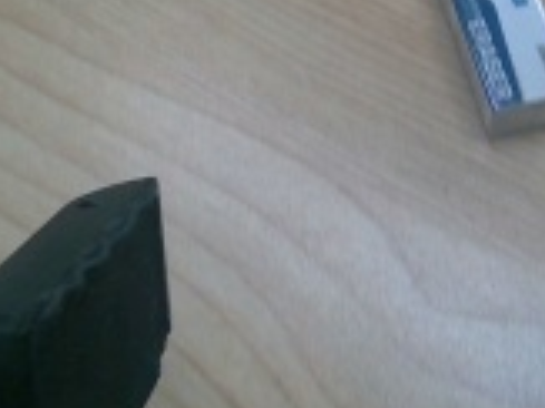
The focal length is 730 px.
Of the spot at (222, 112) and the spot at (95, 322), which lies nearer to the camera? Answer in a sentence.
The spot at (95, 322) is nearer.
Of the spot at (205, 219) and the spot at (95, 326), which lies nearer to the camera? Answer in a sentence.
The spot at (95, 326) is nearer.
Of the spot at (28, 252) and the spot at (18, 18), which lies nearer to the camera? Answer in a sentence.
The spot at (28, 252) is nearer.
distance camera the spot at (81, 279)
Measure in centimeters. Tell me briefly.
7.5 cm from the camera.
